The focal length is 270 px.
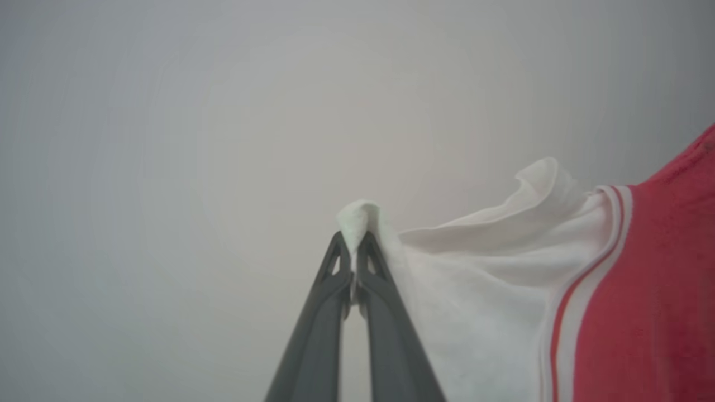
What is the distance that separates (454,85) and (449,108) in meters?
0.027

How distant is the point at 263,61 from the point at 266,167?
13.3 cm

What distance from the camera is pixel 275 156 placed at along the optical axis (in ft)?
1.064

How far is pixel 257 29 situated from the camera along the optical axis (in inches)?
13.34

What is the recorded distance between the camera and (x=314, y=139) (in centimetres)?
32.0

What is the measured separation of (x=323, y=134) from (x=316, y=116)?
2.2 centimetres

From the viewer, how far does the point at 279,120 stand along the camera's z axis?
0.319 m

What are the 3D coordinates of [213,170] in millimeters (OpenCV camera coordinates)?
(-176, -27, 337)

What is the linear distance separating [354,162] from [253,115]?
13.2 cm

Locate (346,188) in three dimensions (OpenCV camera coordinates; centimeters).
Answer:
(-1.1, -0.4, 31.2)

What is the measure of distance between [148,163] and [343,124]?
25.9 centimetres

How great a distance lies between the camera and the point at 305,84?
1.040 feet

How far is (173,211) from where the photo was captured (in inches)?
13.70

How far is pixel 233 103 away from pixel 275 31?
104mm

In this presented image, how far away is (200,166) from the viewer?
341 millimetres

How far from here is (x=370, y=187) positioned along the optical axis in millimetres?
309

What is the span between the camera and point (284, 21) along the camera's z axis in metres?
0.335

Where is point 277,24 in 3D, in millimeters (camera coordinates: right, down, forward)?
(-96, -208, 336)
